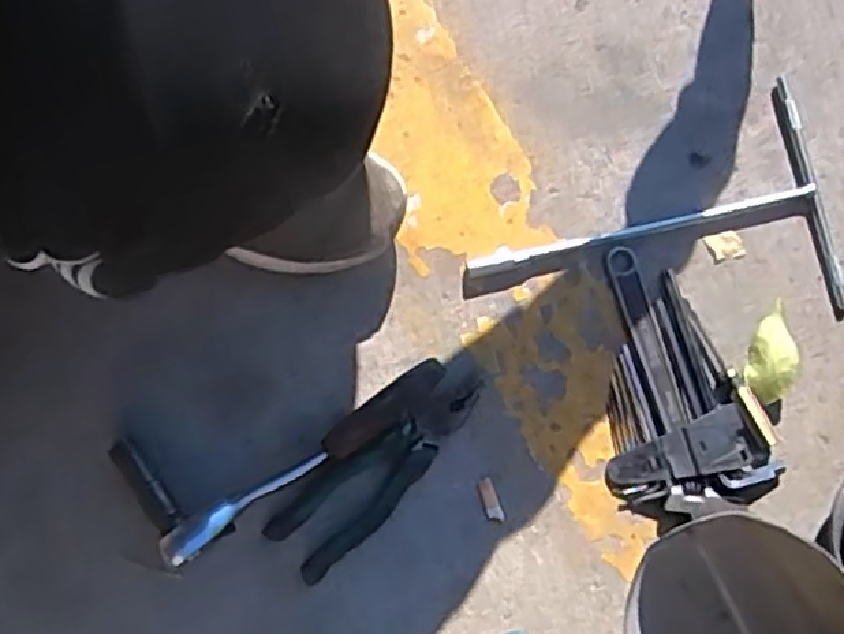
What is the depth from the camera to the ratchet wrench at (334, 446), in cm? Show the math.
Edge pixels: (143, 510), (443, 364)
Real size across the line of sight ≈ 24.1 cm
Size in the image = √((443 - 143)² + (510 - 364)²) = 334 px
Focal length ≈ 840 px
Distance = focal length × real size / size in the image = 840 × 24.1 / 334 = 60.6 cm
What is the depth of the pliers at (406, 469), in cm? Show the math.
Edge pixels: (291, 533), (464, 382)
Real size across the line of sight ≈ 16.9 cm
Size in the image = √((464 - 291)² + (533 - 382)²) = 230 px
Distance = focal length × real size / size in the image = 840 × 16.9 / 230 = 61.7 cm
